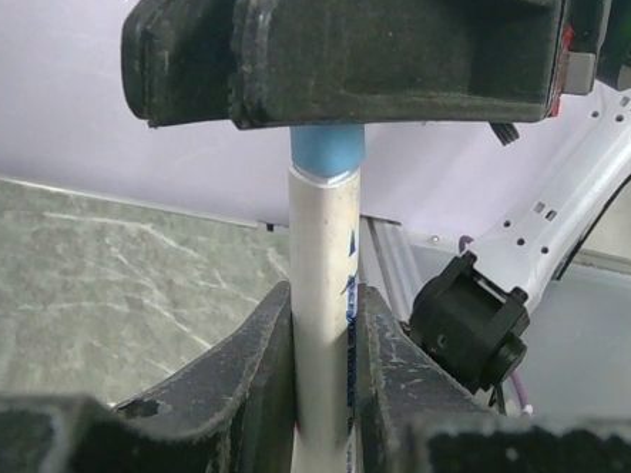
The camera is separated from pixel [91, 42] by 24.3 in.
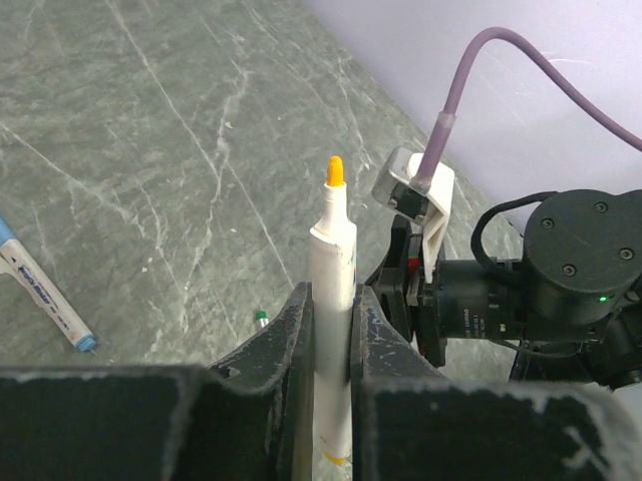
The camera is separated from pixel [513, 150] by 28.3 in.
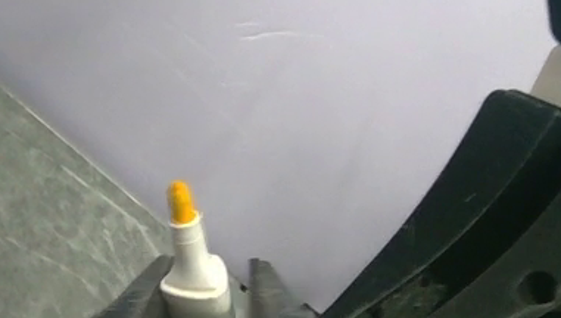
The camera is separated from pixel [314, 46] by 25.0 in.
